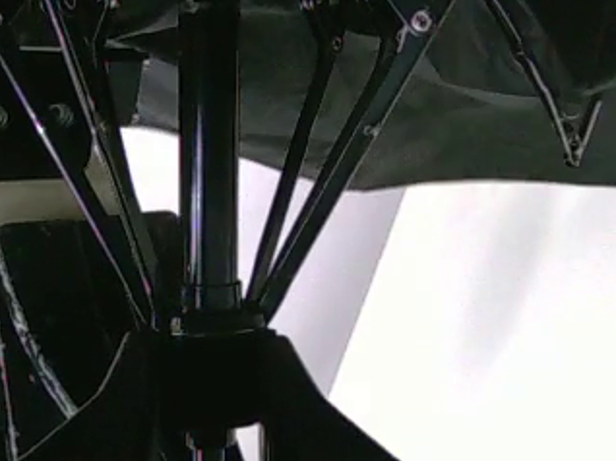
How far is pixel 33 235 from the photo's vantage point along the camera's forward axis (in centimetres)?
19.6

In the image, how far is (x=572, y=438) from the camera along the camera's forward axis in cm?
52.1

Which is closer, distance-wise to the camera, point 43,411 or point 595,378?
point 43,411

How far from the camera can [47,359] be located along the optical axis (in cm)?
18.2

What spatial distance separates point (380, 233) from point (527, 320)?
0.288 m

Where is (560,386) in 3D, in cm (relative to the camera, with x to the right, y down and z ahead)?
(17.5, 11.0, 54.7)

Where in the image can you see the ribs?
(351, 124)

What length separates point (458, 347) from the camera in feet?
2.186

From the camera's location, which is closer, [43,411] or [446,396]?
[43,411]

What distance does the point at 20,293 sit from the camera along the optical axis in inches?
7.30

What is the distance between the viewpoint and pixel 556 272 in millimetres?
593

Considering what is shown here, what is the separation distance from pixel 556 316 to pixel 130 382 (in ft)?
1.674

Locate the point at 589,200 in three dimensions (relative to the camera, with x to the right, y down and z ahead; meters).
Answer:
(0.208, -0.022, 0.592)

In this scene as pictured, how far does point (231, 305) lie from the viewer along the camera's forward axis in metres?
0.128

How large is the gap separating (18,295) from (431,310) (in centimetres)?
57.3

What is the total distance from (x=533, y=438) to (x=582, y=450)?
4.5 cm

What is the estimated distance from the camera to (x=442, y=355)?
0.682 meters
